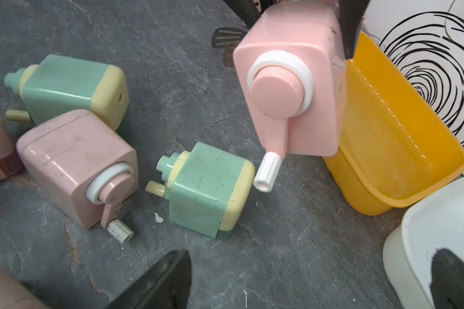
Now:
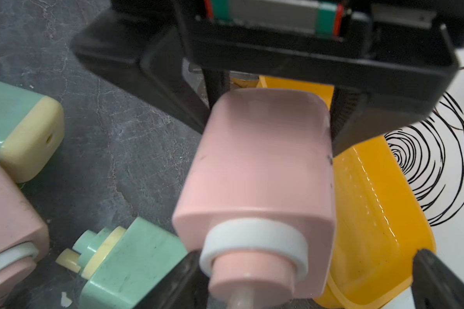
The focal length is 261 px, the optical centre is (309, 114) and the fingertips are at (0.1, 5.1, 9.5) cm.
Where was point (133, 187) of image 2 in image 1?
[189, 138]
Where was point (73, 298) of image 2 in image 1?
[163, 216]
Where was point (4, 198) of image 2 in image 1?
[103, 131]
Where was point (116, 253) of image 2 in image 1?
[188, 163]
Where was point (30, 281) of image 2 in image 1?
[130, 206]
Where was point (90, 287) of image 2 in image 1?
[175, 187]
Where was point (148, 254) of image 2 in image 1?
[212, 163]
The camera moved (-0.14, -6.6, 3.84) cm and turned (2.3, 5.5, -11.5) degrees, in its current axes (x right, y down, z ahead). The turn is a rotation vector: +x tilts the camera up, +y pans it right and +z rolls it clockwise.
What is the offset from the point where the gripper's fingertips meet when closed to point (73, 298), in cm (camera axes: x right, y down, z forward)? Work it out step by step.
In image 1: (163, 216)
Lens distortion: small
Corrected for the turn = (163, 216) rotated by (-2.3, -5.5, 11.5) degrees = (105, 199)
Shift in y = 199 - 298 = -99 px
Pixels from centre = 199 - 114 = 85 px
Depth = (focal length · move down - pixels from centre · move ahead) / shift = (261 · (-6.6) - 85 · 3.84) / (-99) = (-1722.6 - 326.4) / (-99) = -2049 / (-99) = 20.7 cm
Right of the camera ≈ -18.8 cm
Down from the camera ≈ 13.7 cm
Offset = (right, down, depth) - fingertips = (-18.8, 13.7, 20.7) - (0.1, 5.1, 9.5) = (-18.9, 8.6, 11.2) cm
If I closed now, would that point be between the fingertips? no
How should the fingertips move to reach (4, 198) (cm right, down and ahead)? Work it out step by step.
In image 1: (103, 131)
Lens distortion: small
Corrected for the turn = (103, 131) rotated by (-2.3, -5.5, 11.5) degrees = (59, 96)
Shift in y = 96 - 198 = -102 px
Pixels from centre = 96 - 114 = -18 px
Depth = (focal length · move down - pixels from centre · move ahead) / shift = (261 · (-6.6) - (-18) · 3.84) / (-102) = (-1722.6 - (-69.12)) / (-102) = -1653.48 / (-102) = 16.2 cm
Right of the camera ≈ -19.0 cm
Down from the camera ≈ 4.9 cm
Offset = (right, down, depth) - fingertips = (-19.0, 4.9, 16.2) - (0.1, 5.1, 9.5) = (-19.1, -0.2, 6.7) cm
If I closed now, would that point be between the fingertips? no
